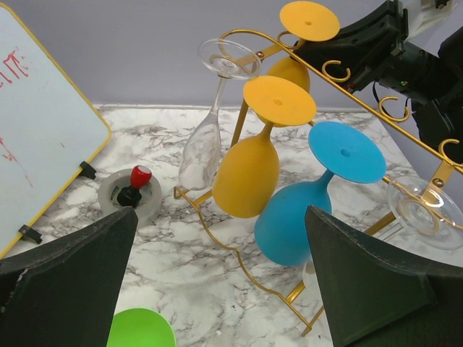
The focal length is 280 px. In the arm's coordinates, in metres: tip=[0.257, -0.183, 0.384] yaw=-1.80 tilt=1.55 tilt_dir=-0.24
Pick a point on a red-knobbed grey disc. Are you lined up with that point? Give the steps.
Red-knobbed grey disc: pixel (132, 196)
Going straight down, the gripper lands at: (174, 337)
Error right in the picture ≈ -0.106 m
Error up in the picture ≈ 0.219 m
Picture right, in the arm's axes = (cos(yaw), sin(yaw)) = (cos(-1.80), sin(-1.80)) = (-0.227, -0.974)
Picture up, in the arm's axes = (-sin(yaw), cos(yaw)) = (0.974, -0.227)
Move = error right · picture right + error up · picture up = -0.106 · (-0.227, -0.974) + 0.219 · (0.974, -0.227) = (0.237, 0.054) m
Target = tip + move = (0.257, -0.183) + (0.237, 0.054) = (0.494, -0.129) m
Distance to move = √(0.237² + 0.054²) = 0.243 m
Lined up (within 0.02 m)? 0.243 ≥ 0.02, so no
